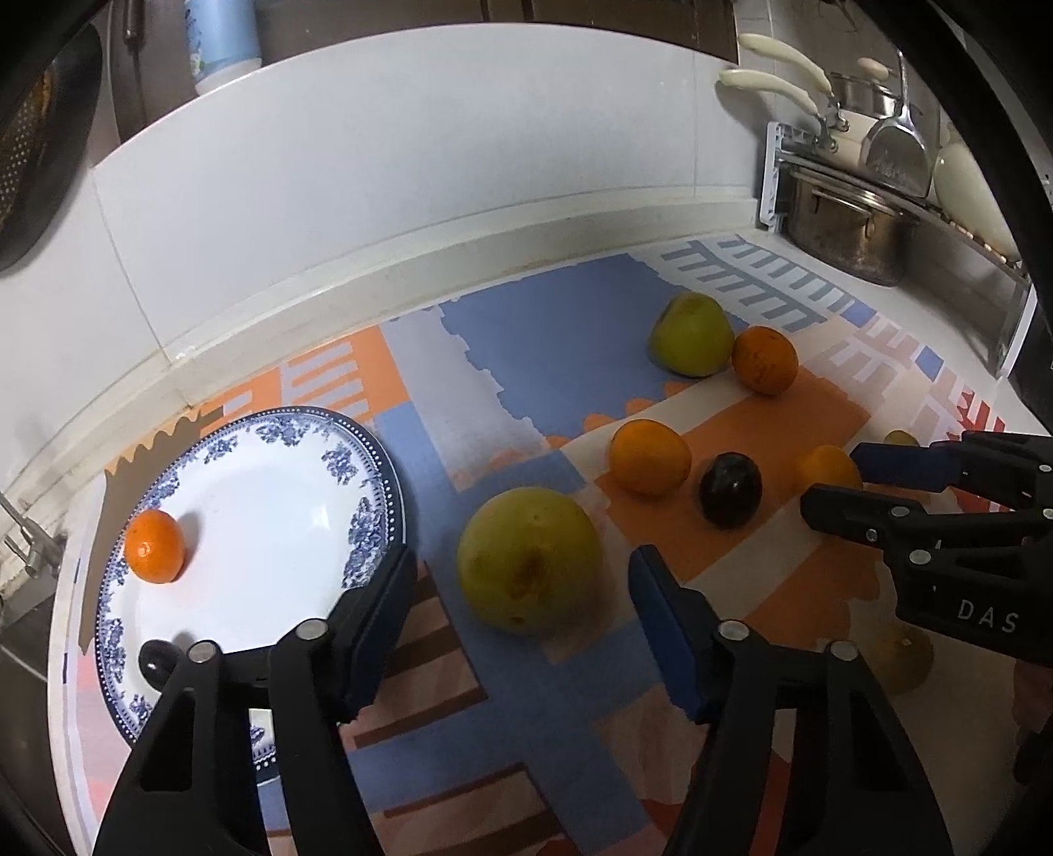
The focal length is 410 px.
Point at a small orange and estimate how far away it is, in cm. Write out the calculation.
Position in the image: (649, 453)
Endpoints: (639, 493), (660, 423)
Apparent span = sqrt((660 - 639)^2 + (493 - 423)^2) = 73 px
Physical span: about 3.0 cm
Depth = focal length * physical span / apparent span = 410 * 3.0 / 73 = 16.8 cm
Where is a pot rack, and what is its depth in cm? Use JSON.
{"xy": [788, 147], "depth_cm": 32.8}
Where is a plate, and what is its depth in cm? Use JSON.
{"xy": [287, 504], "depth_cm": 17.8}
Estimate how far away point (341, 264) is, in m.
0.281
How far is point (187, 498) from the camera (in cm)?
18.5
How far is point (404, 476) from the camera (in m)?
0.187
